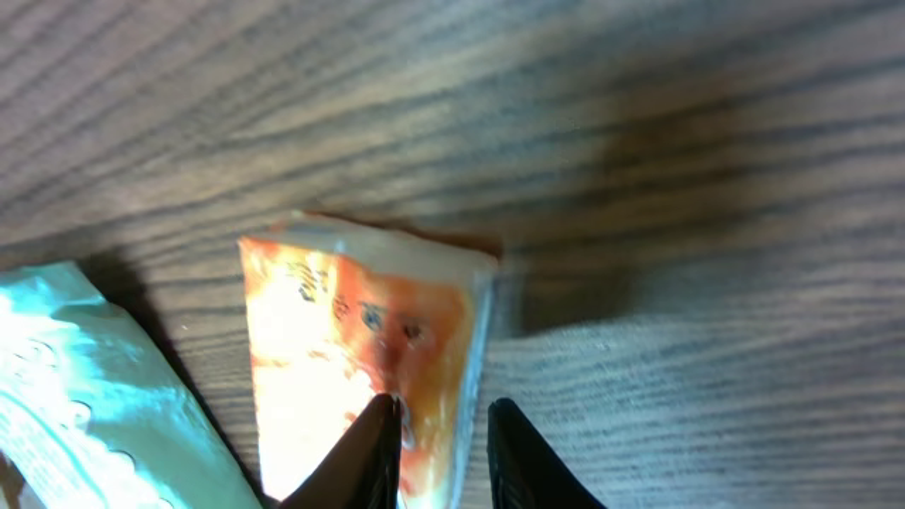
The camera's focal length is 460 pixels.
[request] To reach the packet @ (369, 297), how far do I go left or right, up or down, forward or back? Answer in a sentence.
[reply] The displacement from the fingertips to the packet @ (369, 297) in the end-effector frame is 1.6 cm to the left, 2.3 cm up and 1.0 cm forward.
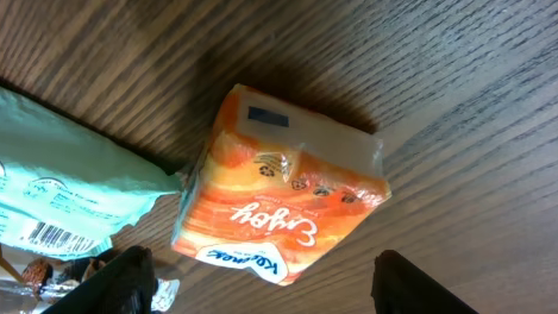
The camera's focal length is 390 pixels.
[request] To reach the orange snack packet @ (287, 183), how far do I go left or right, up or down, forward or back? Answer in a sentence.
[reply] The displacement from the fingertips to the orange snack packet @ (287, 183) in the end-effector frame is 0.6 cm to the right, 1.0 cm up and 2.3 cm forward.
